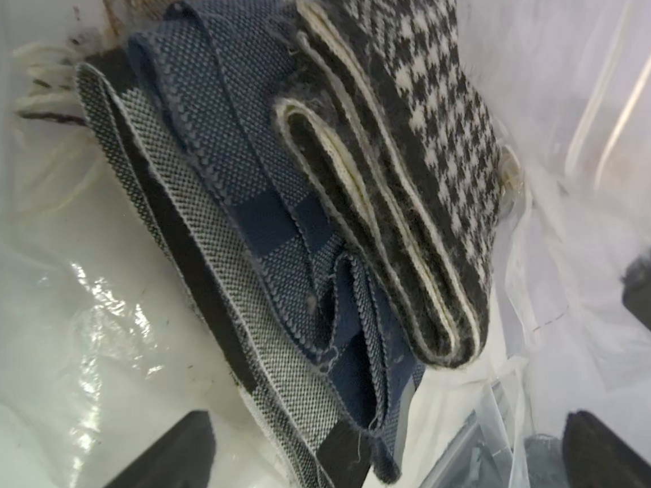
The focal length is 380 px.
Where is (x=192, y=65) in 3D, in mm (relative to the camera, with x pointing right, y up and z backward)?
(-47, 61, -146)

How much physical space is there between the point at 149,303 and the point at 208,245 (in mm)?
82

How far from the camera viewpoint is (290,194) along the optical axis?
170 mm

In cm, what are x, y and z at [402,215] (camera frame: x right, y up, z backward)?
(3.8, 1.3, -18.0)

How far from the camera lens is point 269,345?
18.5cm

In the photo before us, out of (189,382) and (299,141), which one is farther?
(189,382)

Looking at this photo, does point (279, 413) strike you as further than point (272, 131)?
Yes

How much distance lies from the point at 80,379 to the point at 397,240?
0.159m

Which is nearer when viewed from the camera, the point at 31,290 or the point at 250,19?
the point at 250,19

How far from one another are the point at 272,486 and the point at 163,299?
0.450ft

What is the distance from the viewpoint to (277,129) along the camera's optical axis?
16.3 centimetres

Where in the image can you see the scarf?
(424, 134)

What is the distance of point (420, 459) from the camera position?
0.409m

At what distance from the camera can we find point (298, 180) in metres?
0.173

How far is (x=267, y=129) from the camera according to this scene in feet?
0.543

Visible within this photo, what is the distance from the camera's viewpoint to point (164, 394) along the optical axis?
231 mm

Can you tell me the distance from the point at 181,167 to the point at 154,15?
0.065 meters

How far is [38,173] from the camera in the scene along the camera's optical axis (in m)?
0.201
